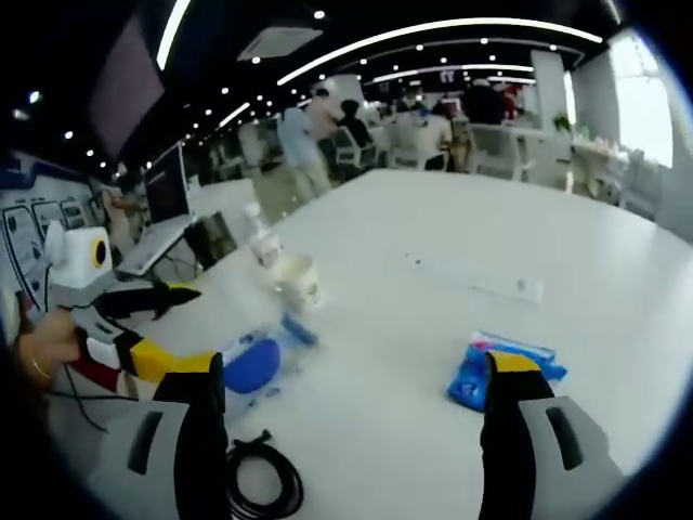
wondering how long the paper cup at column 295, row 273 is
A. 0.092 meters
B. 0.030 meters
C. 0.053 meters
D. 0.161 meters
A
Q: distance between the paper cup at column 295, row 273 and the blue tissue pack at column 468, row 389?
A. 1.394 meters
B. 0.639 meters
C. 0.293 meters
C
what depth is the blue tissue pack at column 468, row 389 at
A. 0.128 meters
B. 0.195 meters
B
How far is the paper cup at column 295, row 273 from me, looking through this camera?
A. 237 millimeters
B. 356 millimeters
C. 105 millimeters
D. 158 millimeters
B
